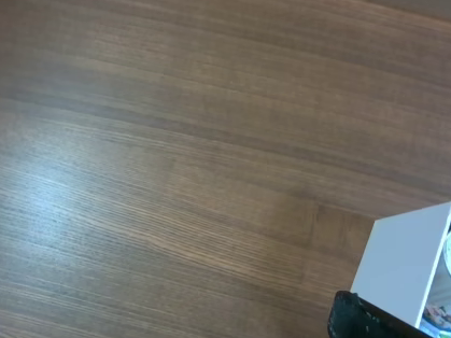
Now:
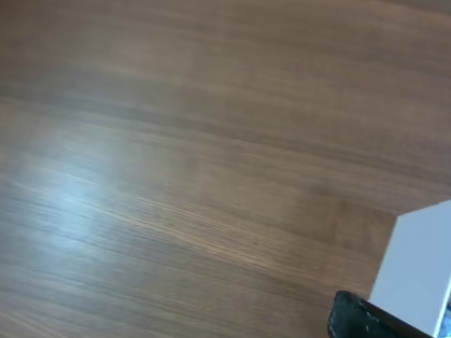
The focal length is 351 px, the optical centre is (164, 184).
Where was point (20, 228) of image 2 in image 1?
out of view
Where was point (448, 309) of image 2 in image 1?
[423, 317]
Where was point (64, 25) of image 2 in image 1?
[33, 14]
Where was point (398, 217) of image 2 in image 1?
[375, 222]
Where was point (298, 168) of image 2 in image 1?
[277, 170]
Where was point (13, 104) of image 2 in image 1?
out of view
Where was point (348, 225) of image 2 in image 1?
[325, 229]
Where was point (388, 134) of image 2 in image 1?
[366, 136]
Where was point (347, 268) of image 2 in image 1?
[324, 273]
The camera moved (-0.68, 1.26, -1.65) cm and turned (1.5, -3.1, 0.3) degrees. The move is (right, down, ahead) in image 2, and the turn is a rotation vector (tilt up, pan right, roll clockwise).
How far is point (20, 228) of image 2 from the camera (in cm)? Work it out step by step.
Match in image 1: out of view, so can't triangulate
Estimated depth ≈ 39.4 cm
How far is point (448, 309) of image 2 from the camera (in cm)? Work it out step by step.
Match in image 1: (423, 317)
Lens distortion: small
Without the rotation = (423, 317) rotated by (-1.5, 3.1, -0.3) degrees = (457, 332)
Parallax in y = 332 - 309 = 23 px
Pixels from centre = 332 - 184 = 148 px
Depth = (focal length × move down - pixels from centre × move ahead) / parallax = (351 × 1.26 - 148 × (-1.65)) / 23 = (442.26 - (-244.2)) / 23 = 686.46 / 23 = 29.8 cm
